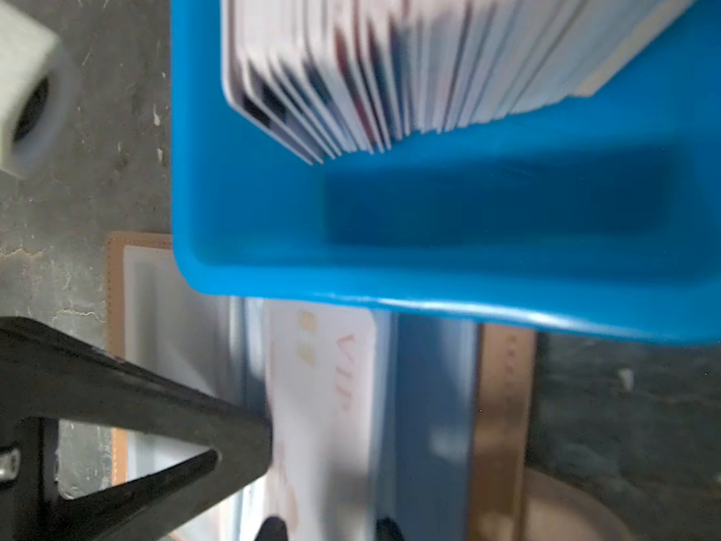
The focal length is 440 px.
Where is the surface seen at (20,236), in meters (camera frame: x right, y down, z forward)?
(-0.198, -0.018, 0.246)

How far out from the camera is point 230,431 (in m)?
0.12

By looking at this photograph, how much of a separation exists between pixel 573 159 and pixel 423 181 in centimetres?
3.1

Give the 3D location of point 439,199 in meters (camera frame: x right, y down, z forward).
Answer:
(0.017, -0.015, 0.102)

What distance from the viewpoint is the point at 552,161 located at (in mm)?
89

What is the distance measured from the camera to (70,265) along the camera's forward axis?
0.691 ft

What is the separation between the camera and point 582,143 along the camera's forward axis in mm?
87

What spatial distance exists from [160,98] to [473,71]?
0.453ft

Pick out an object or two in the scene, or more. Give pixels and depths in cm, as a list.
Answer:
- blue tray [513,295]: 5.6 cm

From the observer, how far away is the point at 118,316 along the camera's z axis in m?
0.18

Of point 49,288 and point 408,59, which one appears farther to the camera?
point 49,288

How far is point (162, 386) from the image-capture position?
0.11 metres

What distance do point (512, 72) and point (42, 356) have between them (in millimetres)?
110

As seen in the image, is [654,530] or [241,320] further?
[241,320]

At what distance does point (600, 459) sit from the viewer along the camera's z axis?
88 millimetres

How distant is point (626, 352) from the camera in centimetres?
8.5

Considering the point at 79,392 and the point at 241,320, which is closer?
the point at 79,392

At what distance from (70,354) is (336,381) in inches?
2.59
